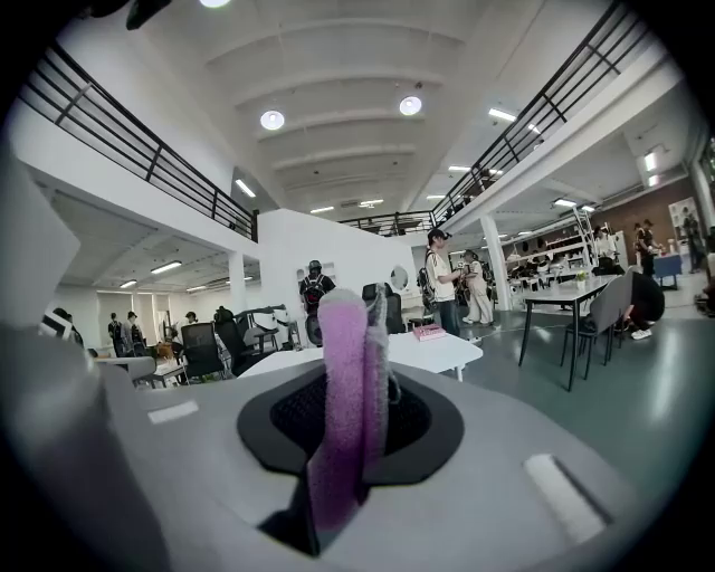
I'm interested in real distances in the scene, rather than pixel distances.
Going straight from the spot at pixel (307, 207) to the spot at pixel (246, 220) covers 4.54 metres.
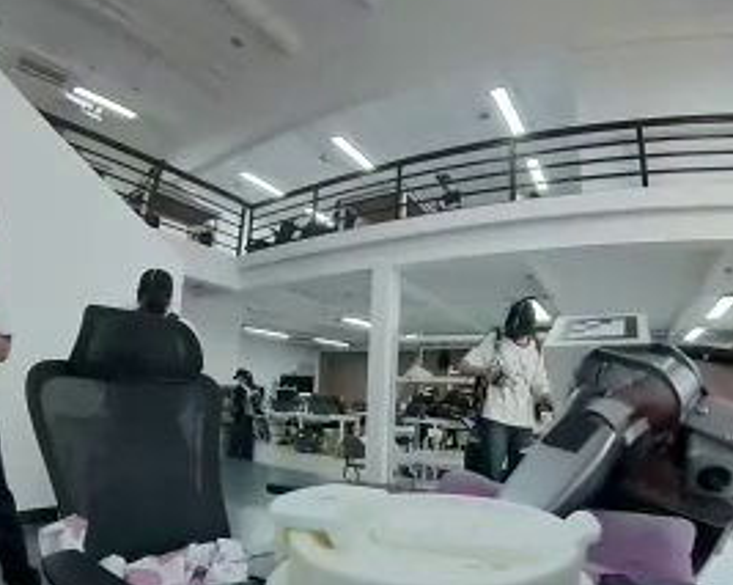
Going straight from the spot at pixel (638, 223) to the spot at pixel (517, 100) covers 3.42 metres.
